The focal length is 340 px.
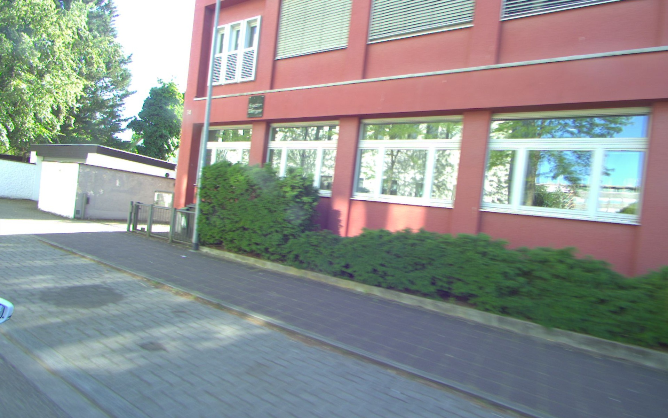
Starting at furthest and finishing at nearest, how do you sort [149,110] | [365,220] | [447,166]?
[149,110] > [447,166] > [365,220]

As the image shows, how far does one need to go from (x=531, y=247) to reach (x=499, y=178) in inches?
234

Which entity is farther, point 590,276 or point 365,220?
point 365,220

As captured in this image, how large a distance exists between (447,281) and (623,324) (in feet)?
7.32

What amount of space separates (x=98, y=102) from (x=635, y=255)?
29.2m

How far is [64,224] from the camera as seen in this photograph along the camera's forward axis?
10.8m

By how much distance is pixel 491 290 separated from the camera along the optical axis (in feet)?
17.0

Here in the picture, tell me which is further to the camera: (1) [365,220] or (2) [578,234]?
(1) [365,220]

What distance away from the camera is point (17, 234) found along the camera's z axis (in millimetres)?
8177

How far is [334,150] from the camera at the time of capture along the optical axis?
8.96 metres

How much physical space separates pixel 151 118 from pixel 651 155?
97.0 ft

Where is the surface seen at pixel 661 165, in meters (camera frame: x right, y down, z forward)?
(5.25, -0.81, 5.52)

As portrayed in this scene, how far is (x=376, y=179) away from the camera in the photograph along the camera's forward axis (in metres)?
8.28

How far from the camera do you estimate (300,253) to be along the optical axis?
22.9ft

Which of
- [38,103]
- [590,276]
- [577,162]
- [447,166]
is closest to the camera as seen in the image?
[590,276]

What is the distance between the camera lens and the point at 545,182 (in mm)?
11147

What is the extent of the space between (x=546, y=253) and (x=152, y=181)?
47.2 ft

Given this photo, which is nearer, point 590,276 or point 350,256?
point 590,276

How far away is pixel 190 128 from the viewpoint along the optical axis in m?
11.4

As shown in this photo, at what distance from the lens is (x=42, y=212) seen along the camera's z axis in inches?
524

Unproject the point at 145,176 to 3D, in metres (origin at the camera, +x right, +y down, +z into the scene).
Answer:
(-9.05, -1.95, 16.38)

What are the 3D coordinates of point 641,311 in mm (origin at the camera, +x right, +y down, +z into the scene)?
(3824, 1119, 4298)

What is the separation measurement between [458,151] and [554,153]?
175 centimetres
